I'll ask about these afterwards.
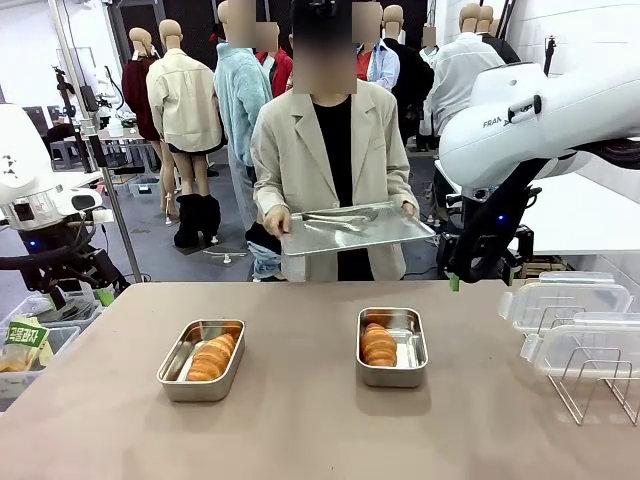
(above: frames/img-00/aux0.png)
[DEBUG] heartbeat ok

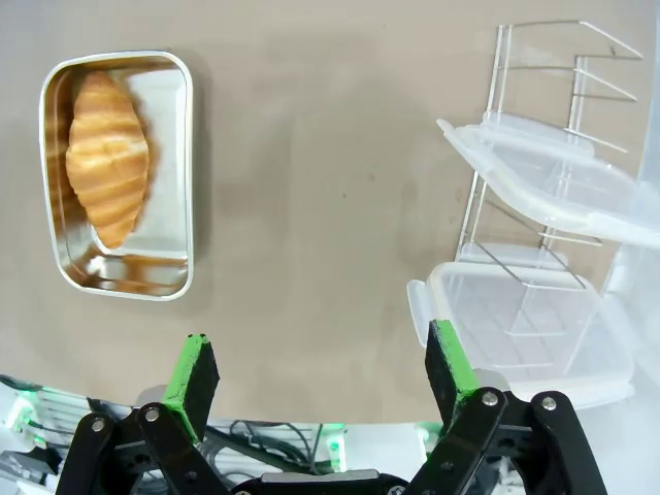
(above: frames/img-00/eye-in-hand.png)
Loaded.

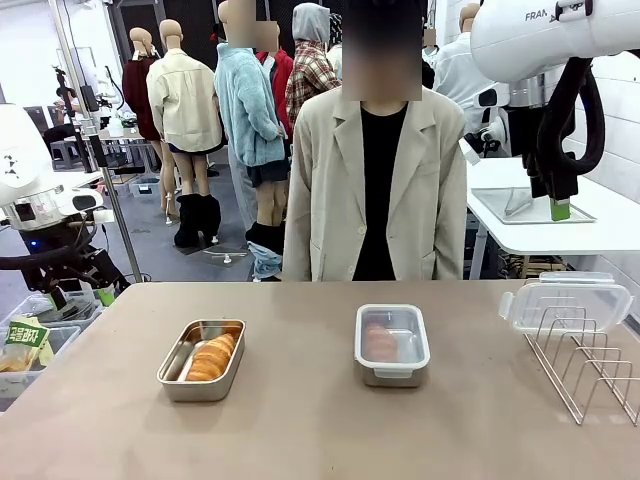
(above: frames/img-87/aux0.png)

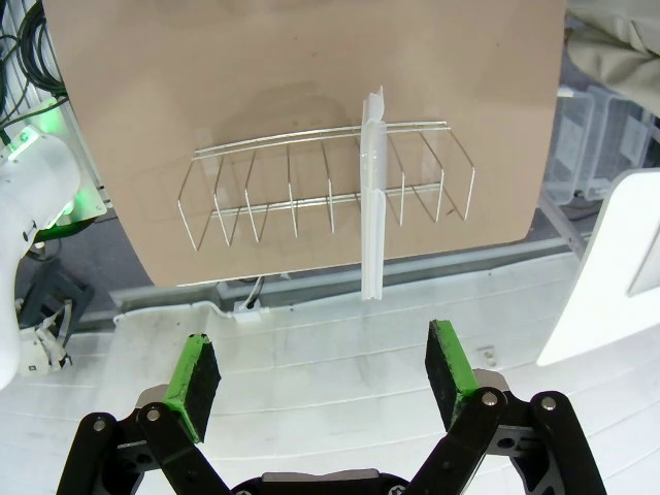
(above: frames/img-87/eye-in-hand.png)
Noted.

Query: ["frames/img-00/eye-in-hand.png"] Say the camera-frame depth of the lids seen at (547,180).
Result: Maybe 12 inches.
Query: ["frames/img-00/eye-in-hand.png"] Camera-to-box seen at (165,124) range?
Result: Roughly 11 inches.
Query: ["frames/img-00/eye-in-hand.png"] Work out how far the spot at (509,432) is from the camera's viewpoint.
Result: Depth: 3 inches.
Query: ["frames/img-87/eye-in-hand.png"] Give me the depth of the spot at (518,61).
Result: Somewhere near 14 inches.
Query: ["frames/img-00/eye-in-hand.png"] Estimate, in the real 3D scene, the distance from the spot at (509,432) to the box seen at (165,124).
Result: 12 inches or so.
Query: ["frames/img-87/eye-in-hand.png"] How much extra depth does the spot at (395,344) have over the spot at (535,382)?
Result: That's about 11 inches.
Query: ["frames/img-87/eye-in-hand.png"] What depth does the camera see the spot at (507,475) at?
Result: 42 inches from the camera.
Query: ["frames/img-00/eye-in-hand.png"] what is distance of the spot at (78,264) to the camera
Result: About 11 inches from the camera.
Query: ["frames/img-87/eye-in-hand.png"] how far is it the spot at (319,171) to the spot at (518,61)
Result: The distance is about 11 inches.
